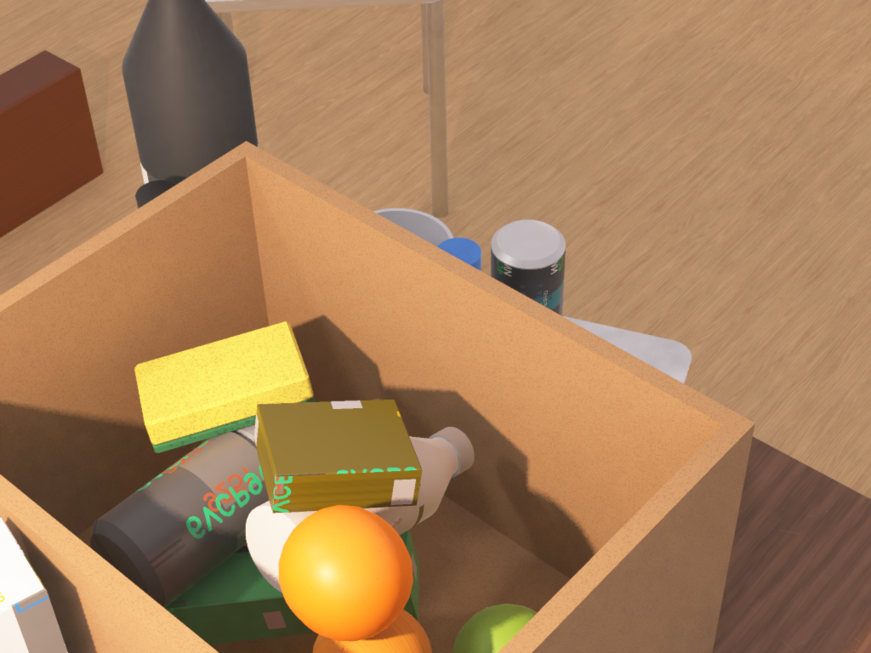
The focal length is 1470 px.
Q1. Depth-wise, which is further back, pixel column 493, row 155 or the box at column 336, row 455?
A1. Pixel column 493, row 155.

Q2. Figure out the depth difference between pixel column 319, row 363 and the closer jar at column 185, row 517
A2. 0.195 meters.

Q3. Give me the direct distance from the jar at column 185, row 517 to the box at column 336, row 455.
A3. 0.108 meters.

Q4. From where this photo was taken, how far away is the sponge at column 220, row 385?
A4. 0.914 meters.

